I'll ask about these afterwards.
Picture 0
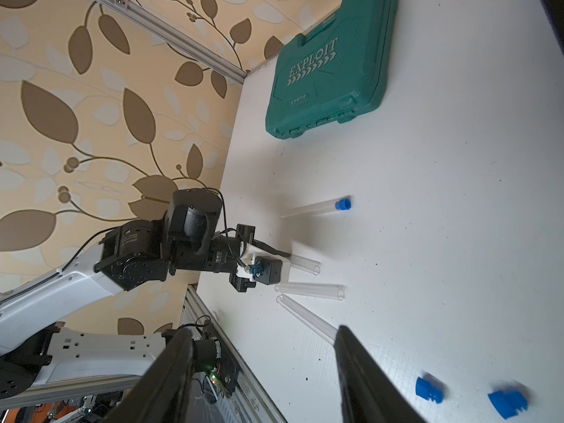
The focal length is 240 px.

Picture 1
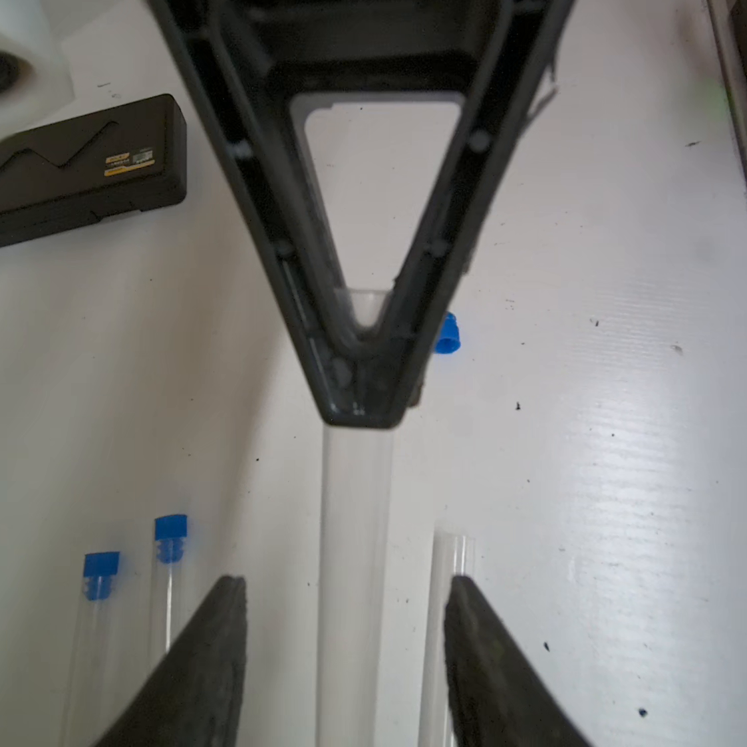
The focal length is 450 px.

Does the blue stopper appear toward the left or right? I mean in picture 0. right
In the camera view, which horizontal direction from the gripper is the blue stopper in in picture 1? left
